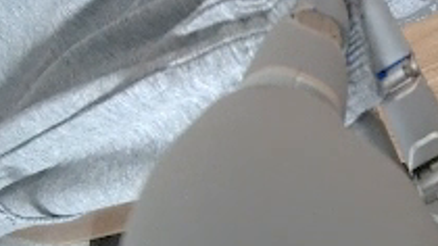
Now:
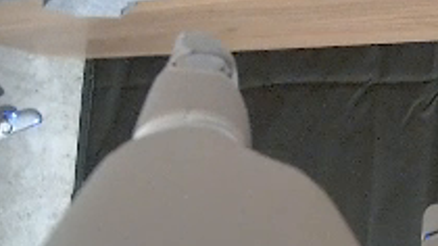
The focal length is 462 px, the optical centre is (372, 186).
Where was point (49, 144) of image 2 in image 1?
out of view
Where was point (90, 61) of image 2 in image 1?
[94, 242]
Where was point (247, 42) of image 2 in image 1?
hidden
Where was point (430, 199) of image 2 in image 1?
out of view
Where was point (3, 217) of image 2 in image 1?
out of view
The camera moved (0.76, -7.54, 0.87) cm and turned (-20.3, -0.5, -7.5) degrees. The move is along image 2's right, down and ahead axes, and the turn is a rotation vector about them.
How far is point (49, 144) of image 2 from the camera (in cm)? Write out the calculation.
In image 1: out of view, so can't triangulate
Estimated depth ~ 97.3 cm
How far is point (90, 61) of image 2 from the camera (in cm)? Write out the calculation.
In image 1: (94, 242)
Lens distortion: small, but non-square pixels can throw off triangulation
Estimated depth ~ 93.5 cm
